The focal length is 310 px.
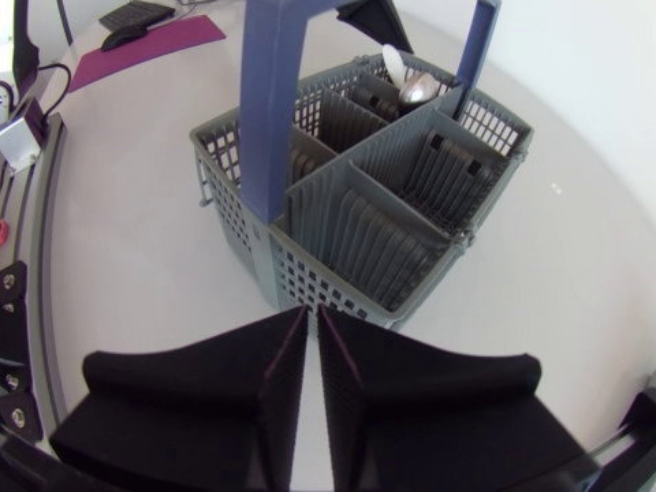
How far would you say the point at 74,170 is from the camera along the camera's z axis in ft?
0.94

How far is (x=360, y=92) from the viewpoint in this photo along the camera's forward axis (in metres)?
0.24

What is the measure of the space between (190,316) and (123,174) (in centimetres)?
19.6

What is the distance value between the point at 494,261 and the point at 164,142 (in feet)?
1.27

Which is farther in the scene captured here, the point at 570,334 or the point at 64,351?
the point at 570,334

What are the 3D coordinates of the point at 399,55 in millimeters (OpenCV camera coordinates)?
(70, -179, 249)

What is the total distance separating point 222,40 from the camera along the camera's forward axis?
1.629 ft

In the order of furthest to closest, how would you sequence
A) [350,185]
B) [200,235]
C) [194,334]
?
[200,235] → [194,334] → [350,185]

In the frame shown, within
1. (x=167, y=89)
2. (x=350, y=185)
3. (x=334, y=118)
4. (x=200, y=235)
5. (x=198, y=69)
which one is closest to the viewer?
(x=350, y=185)

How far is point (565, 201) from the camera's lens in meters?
0.34

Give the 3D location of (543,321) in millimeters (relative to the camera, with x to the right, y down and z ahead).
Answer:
(211, 77, 245)

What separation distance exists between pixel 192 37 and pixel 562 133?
786 millimetres

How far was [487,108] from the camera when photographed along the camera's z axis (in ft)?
0.73

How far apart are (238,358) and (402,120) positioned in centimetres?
18.8

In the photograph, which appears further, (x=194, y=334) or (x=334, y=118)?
(x=334, y=118)

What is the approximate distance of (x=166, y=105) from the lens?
362mm

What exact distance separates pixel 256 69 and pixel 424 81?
19.2cm

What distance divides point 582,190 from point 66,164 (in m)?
0.76

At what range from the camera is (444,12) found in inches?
24.23

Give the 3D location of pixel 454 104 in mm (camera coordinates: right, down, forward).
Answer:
(112, -122, 235)

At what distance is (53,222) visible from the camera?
24.7 cm

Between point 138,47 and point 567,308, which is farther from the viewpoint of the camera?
point 138,47

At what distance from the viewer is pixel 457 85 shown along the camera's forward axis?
0.23 m
